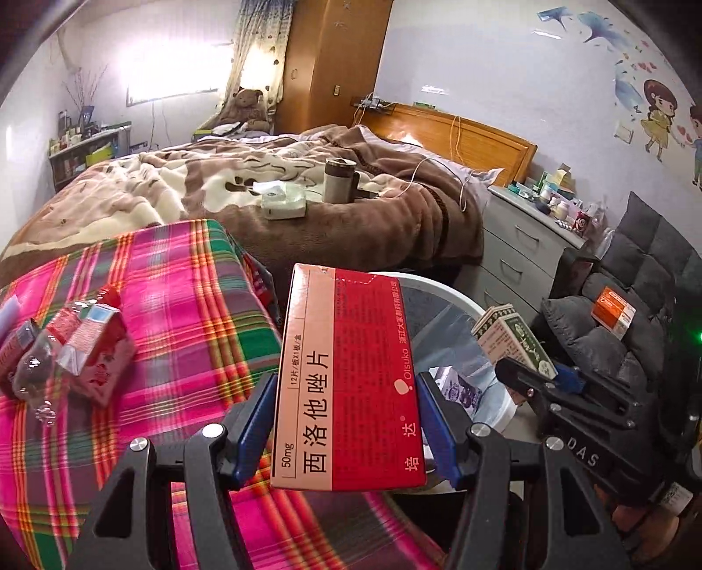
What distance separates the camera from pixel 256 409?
3.46 inches

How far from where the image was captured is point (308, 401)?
0.317 ft

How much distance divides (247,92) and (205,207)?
6.953 feet

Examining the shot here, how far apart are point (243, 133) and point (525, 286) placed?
230.3 centimetres

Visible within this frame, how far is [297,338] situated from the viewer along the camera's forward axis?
11.2 cm

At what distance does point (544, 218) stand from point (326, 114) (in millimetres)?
1727

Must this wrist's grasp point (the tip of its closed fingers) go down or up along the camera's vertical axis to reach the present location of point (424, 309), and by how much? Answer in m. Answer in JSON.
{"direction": "up", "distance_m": 0.031}

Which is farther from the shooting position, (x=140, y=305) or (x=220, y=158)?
(x=220, y=158)

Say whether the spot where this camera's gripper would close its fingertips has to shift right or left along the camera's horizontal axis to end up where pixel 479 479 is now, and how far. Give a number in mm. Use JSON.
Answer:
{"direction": "right", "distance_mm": 35}

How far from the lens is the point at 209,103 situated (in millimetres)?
1676

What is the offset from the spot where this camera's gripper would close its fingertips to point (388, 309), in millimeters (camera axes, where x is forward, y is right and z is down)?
(1, 20, -34)

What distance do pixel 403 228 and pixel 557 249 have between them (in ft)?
1.699

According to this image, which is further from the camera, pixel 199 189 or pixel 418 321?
pixel 199 189

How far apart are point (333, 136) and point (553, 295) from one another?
4.694 feet

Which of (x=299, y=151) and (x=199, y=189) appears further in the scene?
(x=299, y=151)

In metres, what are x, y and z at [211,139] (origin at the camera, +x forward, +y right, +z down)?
(1.206, -0.805, -0.985)

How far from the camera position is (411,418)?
0.100 meters

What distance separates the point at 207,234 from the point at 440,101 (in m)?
1.668

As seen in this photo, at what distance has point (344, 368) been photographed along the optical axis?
10.8cm

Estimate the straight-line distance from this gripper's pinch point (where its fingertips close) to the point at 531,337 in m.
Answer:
0.139

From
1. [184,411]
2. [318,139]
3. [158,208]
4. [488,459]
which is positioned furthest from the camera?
[318,139]

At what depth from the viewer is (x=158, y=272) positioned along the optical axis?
0.904ft

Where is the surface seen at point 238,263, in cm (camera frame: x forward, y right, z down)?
(32.8, -14.3, -5.7)

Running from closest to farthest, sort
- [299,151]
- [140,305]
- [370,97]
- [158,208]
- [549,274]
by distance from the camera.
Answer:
[140,305], [158,208], [549,274], [299,151], [370,97]

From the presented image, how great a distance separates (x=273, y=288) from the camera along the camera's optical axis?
542mm

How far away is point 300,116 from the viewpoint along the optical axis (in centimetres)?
169.3

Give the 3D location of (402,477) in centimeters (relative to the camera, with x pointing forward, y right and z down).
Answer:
(8.3, 2.0, 6.3)
